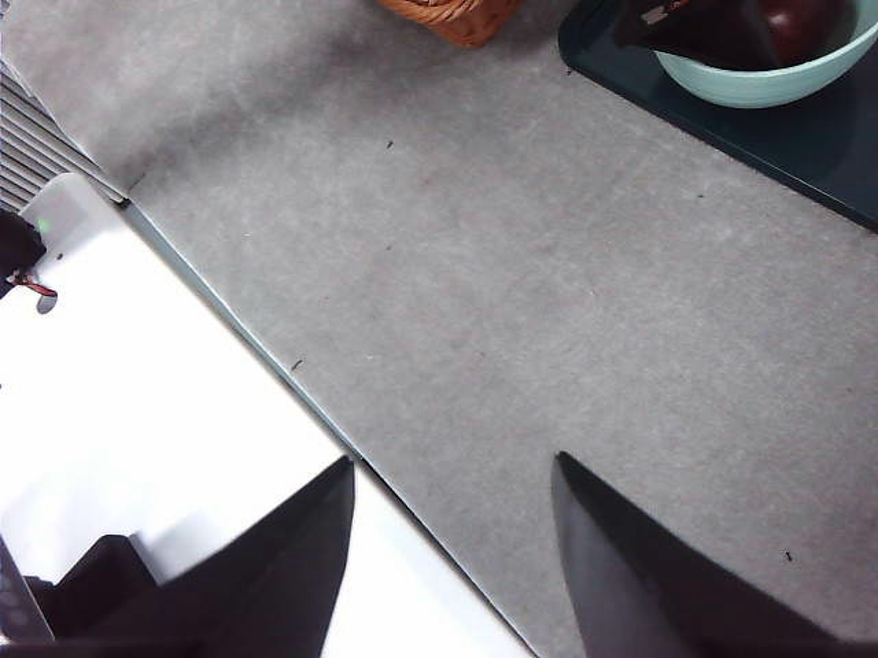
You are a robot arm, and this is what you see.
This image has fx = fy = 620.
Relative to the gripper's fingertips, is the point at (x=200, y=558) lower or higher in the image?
Lower

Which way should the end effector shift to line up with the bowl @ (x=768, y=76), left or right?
Right

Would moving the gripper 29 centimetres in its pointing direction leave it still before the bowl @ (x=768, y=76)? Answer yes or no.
No

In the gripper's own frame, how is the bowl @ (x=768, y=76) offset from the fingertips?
14.5 centimetres to the right, 7.7 centimetres up, 20.2 centimetres forward

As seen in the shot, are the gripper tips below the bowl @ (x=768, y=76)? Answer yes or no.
Yes

